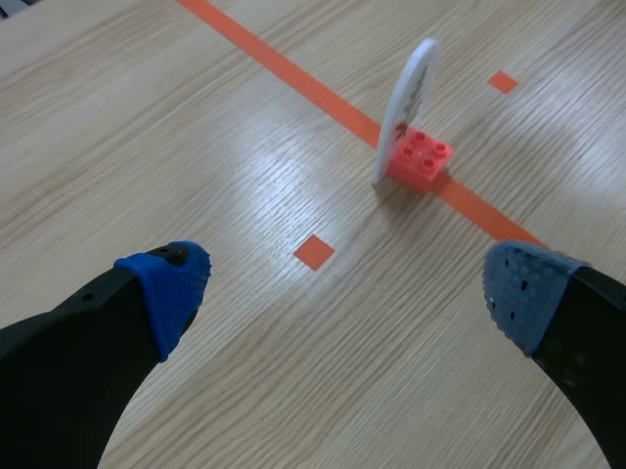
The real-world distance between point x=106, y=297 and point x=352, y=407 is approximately 172 mm.
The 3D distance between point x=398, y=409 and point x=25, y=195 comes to 301 mm.
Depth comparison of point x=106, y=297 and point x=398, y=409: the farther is point x=398, y=409.
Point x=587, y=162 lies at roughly 278 mm from the camera.
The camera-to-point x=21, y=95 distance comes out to 328 mm.
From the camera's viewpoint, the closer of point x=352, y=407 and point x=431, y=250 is point x=352, y=407.
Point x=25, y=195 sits 284 mm from the camera.
